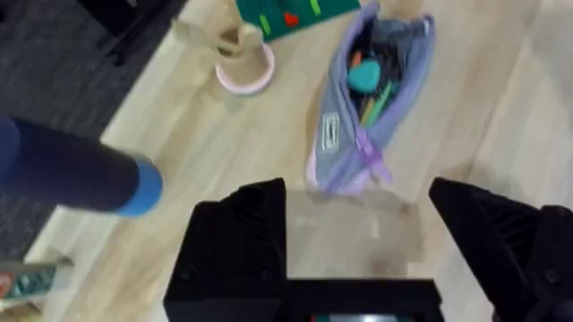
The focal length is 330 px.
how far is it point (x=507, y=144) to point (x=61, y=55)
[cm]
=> Roughly 180.6 cm in a straight line.
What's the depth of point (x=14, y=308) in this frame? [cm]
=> Its depth is about 36.9 cm.
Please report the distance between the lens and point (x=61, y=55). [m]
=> About 1.530 m from the camera.
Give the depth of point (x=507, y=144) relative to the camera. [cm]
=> It's 38.9 cm away.
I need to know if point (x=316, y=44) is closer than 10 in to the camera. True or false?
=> False
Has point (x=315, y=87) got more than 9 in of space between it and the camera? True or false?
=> True
